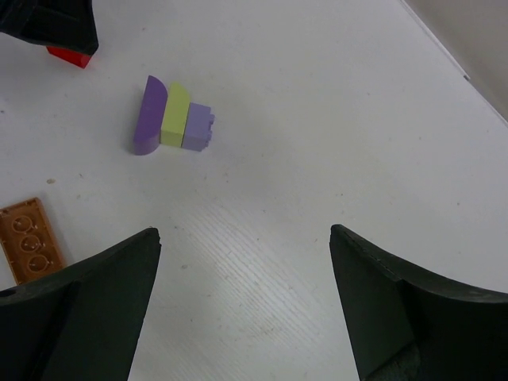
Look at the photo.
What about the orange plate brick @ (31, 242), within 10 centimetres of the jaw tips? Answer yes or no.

no

